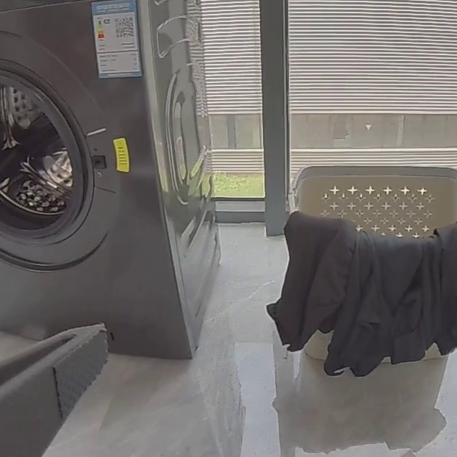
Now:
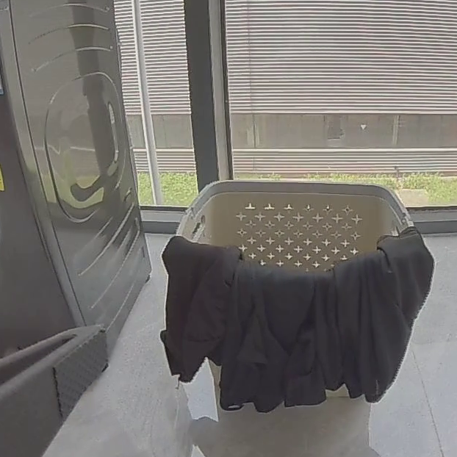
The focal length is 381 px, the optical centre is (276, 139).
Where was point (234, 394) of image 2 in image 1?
[343, 357]
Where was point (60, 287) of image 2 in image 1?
[172, 267]
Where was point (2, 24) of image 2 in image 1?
[143, 9]
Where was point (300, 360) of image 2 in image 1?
[407, 319]
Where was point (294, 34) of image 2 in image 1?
[352, 33]
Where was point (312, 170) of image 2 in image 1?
[364, 160]
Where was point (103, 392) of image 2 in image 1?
[198, 372]
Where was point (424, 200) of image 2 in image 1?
out of view
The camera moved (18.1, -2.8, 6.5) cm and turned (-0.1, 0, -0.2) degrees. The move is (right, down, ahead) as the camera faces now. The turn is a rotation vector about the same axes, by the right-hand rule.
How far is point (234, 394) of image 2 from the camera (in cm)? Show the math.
Match in image 1: (343, 357)
Lens distortion: too large to triangulate
Depth ≈ 52.0 cm
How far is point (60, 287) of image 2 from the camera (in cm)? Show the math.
Match in image 1: (172, 267)
Lens distortion: too large to triangulate
Depth ≈ 56.2 cm
